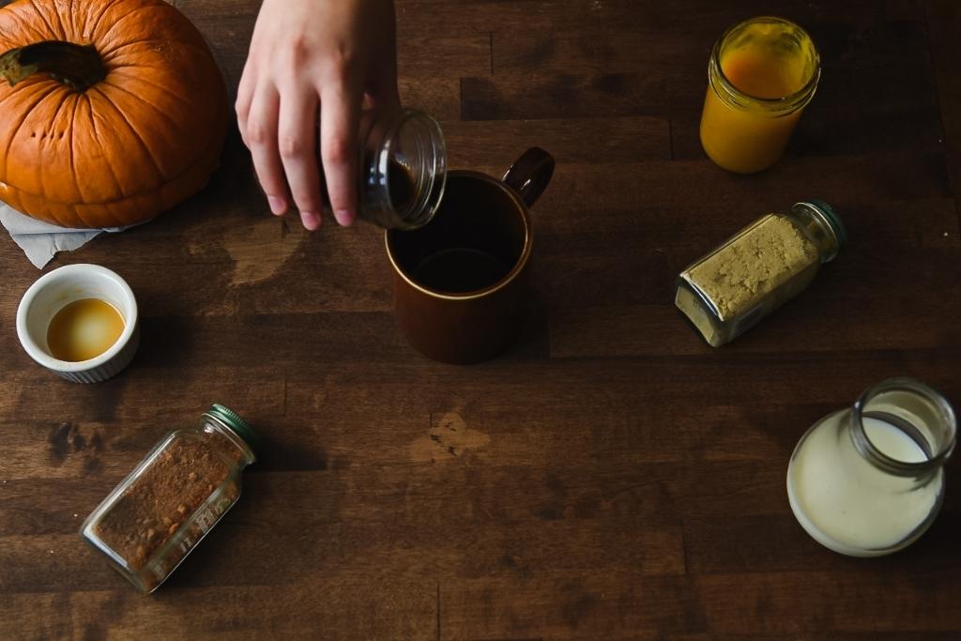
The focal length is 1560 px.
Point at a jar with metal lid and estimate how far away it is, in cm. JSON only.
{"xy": [172, 498], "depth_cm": 86.3}
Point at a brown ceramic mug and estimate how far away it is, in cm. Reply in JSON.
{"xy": [470, 263], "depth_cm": 90.7}
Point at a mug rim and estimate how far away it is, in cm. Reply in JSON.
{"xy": [491, 286], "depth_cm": 83.6}
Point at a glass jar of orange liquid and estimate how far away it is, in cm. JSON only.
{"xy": [756, 92], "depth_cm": 92.9}
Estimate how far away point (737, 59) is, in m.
0.932
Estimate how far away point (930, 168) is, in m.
0.951
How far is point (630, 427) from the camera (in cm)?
89.8
